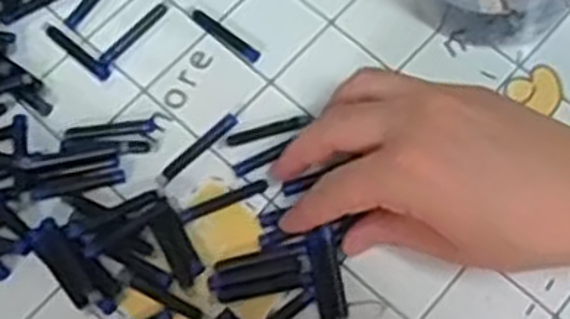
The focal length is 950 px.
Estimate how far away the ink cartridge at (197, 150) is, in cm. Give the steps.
Edges: (158, 181), (236, 116)
Actual span ≈ 5.3 cm
Span in the image = √((236 - 158)² + (181 - 116)²) = 102 px
Depth = focal length × actual span / span in the image = 950 × 5.3 / 102 = 49.4 cm
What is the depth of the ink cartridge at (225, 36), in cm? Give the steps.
Edges: (190, 11), (257, 61)
Actual span ≈ 4.7 cm
Span in the image = √((257 - 190)² + (61 - 11)²) = 84 px
Depth = focal length × actual span / span in the image = 950 × 4.7 / 84 = 53.2 cm
